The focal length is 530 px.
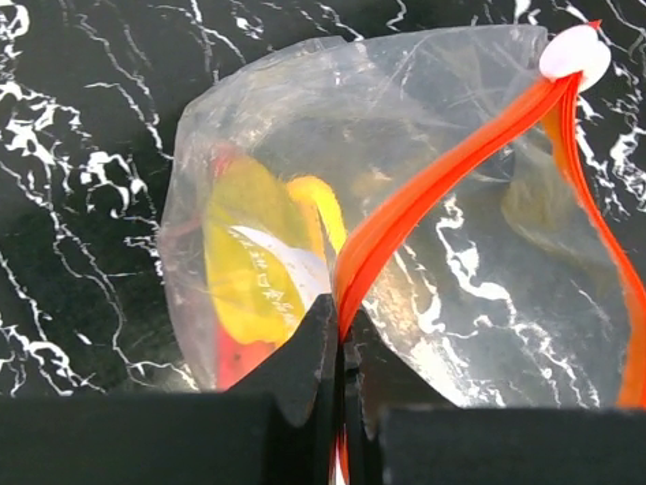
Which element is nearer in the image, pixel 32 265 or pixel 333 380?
pixel 333 380

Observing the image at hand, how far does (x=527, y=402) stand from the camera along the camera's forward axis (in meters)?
0.365

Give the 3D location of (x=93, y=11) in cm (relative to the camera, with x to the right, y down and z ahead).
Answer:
(-15.4, -15.5, 36.4)

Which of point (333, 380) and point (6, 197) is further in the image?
point (6, 197)

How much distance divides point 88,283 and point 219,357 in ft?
0.332

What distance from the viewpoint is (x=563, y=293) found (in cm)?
36.6

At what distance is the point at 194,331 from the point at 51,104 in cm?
17.9

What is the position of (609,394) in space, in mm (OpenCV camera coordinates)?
(204, 108, 365)

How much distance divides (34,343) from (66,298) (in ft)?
0.119

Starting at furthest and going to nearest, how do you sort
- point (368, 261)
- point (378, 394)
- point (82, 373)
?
1. point (82, 373)
2. point (368, 261)
3. point (378, 394)

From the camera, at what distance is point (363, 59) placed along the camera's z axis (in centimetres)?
36.5

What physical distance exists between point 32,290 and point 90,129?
114 mm

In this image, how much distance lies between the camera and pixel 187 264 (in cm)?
35.9

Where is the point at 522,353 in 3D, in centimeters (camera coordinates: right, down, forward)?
(14.0, 7.7, 36.5)

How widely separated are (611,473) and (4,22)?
17.09 inches

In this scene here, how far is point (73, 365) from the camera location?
0.362 metres

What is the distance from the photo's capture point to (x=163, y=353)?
0.362 m

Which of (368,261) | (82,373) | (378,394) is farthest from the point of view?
(82,373)

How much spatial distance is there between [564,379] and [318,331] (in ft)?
1.023

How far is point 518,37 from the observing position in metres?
0.364

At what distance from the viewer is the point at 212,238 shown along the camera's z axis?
1.153 ft

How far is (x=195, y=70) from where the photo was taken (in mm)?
364

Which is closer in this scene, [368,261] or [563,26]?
[368,261]
